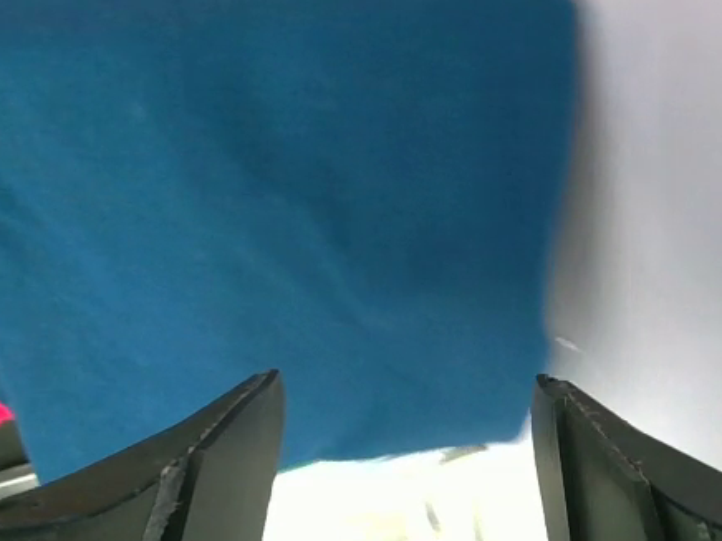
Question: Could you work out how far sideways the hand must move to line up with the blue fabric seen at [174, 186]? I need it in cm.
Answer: 7 cm left

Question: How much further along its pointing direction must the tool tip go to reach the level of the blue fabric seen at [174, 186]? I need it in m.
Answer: 0.06 m

